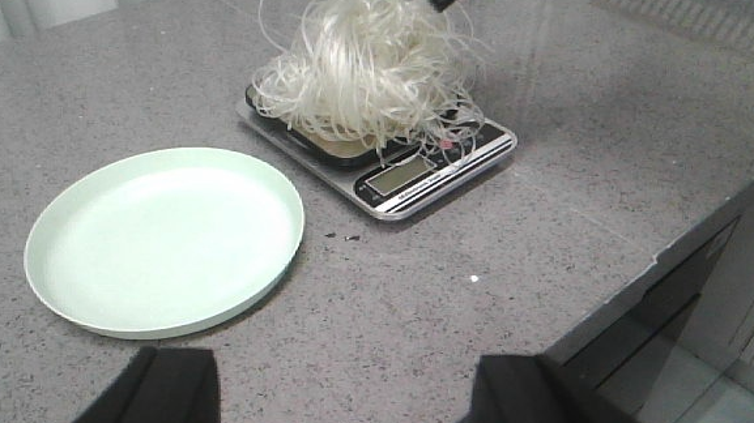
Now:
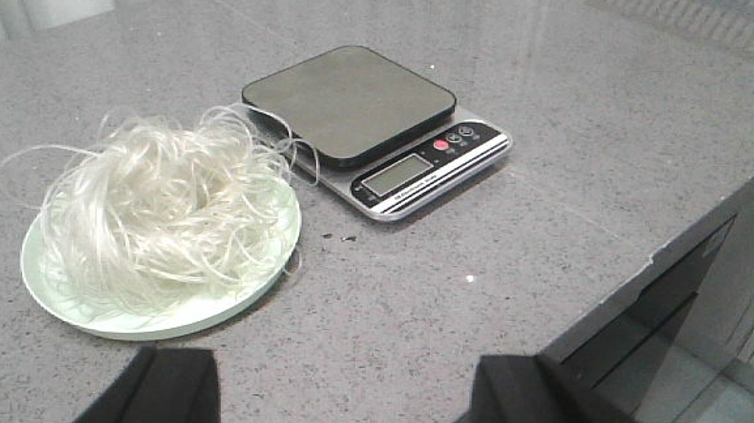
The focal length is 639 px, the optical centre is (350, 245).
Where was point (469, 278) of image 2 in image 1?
[473, 278]
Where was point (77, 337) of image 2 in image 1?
[81, 336]
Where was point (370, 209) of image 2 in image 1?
[374, 209]
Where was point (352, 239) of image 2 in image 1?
[355, 239]
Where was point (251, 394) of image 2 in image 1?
[255, 394]
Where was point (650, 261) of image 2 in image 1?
[654, 262]
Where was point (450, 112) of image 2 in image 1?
[454, 112]
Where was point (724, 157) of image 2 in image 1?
[729, 157]
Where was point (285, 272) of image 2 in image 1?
[288, 271]
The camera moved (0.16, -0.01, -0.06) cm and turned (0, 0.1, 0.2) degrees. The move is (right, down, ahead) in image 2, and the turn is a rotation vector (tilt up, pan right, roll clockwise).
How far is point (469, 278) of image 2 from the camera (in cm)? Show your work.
Match in image 1: (473, 278)
Lens distortion: small
Without the rotation = (473, 278) rotated by (0, -0.1, -0.2) degrees = (472, 278)
Shift in x = 472 − 469 = 3 px, too small to triangulate
Depth ≈ 42.1 cm
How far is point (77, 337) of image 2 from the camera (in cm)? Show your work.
Match in image 1: (81, 336)
Lens distortion: small
Without the rotation = (81, 336) rotated by (0, -0.1, -0.2) degrees = (80, 337)
Shift in x = 80 − 77 = 3 px, too small to triangulate
Depth ≈ 39.2 cm
